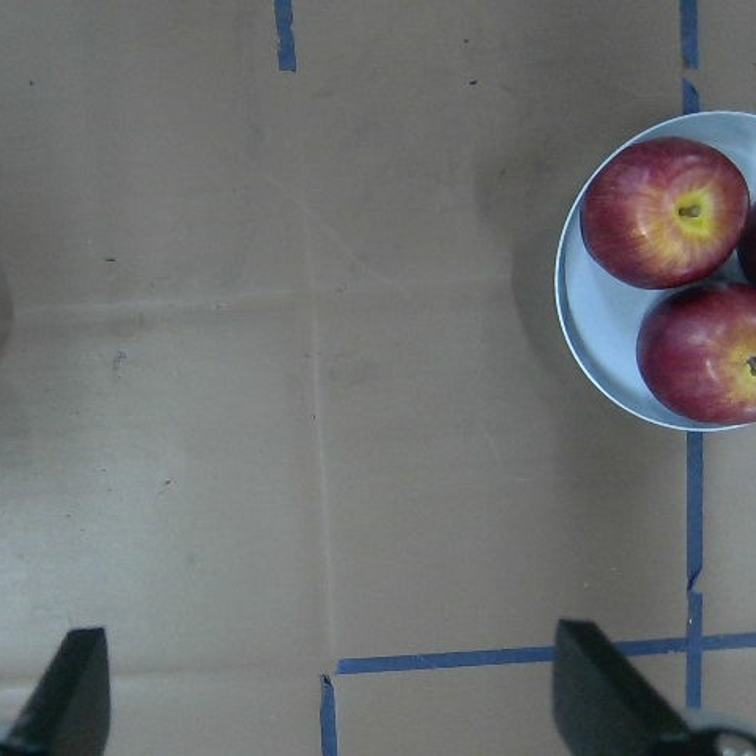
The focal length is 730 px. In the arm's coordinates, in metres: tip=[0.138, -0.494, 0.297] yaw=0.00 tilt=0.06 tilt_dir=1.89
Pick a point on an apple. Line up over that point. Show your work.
Apple: at (667, 205)
Going straight down, the gripper lands at: (305, 449)
Offset right in the image ≈ 0.182 m
Offset up in the image ≈ 0.132 m
Image right, in the arm's axes = (cos(yaw), sin(yaw)) = (cos(0.00), sin(0.00)) = (1.000, 0.000)
Image up, in the arm's axes = (-sin(yaw), cos(yaw)) = (0.000, 1.000)
Move = offset right × image right + offset up × image up = 0.182 × (1.000, 0.000) + 0.132 × (0.000, 1.000) = (0.182, 0.132) m
New position = tip + move = (0.138, -0.494) + (0.182, 0.132) = (0.320, -0.362) m
Length of the move = √(0.182² + 0.132²) = 0.225 m
Lined up before the move (within 0.02 m)? 0.225 ≥ 0.02, so no
